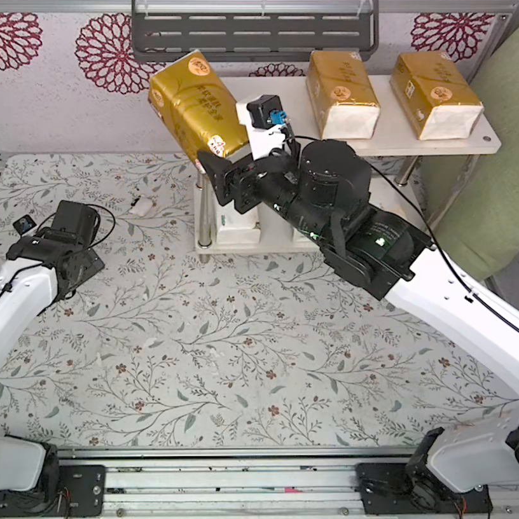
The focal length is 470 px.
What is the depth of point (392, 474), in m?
0.766
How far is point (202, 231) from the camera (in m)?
0.950
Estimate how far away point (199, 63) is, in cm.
63.9
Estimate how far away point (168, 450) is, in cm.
81.0
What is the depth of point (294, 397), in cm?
85.6
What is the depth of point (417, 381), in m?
0.869
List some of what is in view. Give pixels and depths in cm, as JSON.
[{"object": "gold tissue pack", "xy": [439, 102], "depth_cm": 72.2}, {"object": "metal base rail", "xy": [288, 494], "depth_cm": 76.6}]
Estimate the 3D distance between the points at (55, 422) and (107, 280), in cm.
28.8
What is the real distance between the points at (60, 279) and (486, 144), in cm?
69.8
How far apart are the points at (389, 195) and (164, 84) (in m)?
0.605
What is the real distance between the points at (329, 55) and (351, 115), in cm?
13.5
